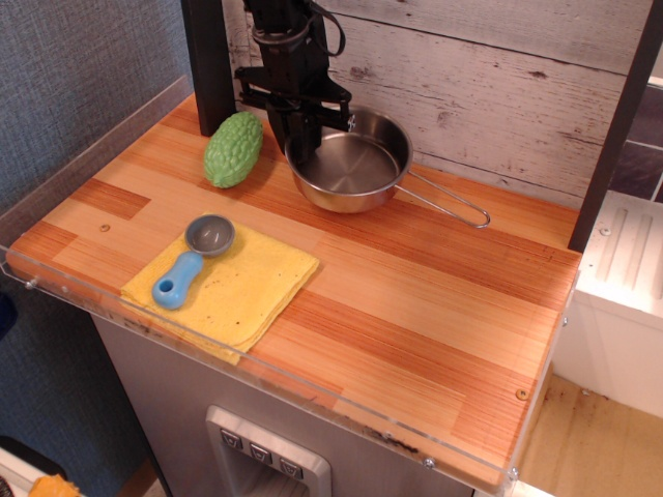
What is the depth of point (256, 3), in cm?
41.8
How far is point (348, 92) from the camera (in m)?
0.455
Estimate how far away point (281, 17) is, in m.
0.422
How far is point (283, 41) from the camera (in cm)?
42.7
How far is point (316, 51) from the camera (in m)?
0.463
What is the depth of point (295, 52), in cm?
44.1
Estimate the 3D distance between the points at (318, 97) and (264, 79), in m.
0.052
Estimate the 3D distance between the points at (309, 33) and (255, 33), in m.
0.039
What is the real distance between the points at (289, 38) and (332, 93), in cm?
5.1
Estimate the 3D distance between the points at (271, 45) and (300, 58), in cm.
2.8
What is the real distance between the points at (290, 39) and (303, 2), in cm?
2.5
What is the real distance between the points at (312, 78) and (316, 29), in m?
0.035
